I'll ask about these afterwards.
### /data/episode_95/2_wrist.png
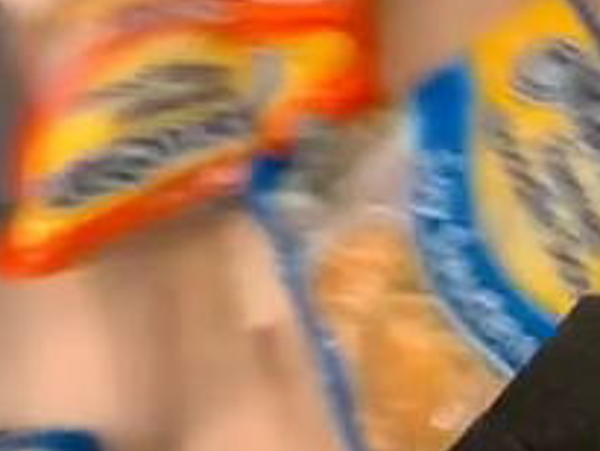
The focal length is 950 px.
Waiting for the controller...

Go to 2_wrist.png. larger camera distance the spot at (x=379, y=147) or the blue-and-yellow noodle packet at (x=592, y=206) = The spot at (x=379, y=147)
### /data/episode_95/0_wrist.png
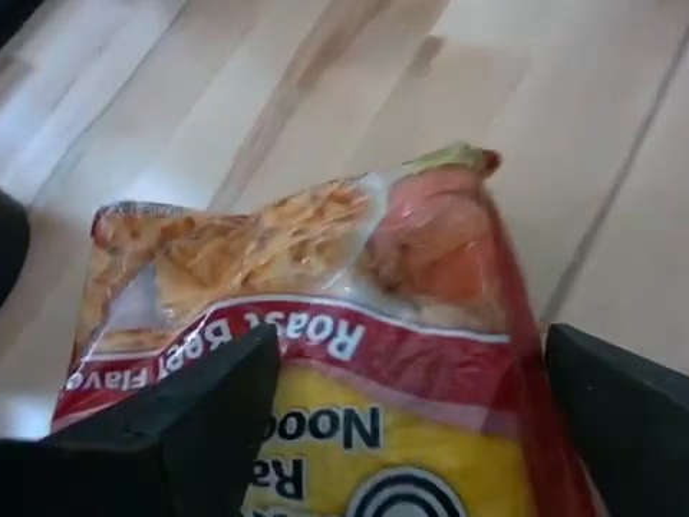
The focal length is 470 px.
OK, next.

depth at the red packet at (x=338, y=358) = 96mm
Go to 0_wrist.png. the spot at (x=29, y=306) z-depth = 197mm
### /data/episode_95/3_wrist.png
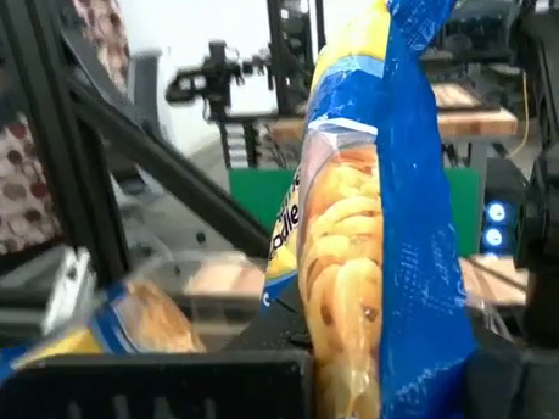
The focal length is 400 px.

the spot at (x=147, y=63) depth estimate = 2025mm
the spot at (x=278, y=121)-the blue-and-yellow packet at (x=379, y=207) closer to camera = The blue-and-yellow packet at (x=379, y=207)
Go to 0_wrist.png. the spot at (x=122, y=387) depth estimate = 118mm
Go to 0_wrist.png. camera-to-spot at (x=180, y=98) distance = 219mm
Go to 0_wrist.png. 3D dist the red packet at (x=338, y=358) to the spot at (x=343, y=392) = 7mm
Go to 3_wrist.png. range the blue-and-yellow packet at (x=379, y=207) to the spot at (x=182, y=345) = 214mm
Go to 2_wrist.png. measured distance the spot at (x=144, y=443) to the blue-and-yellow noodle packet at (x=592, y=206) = 172mm
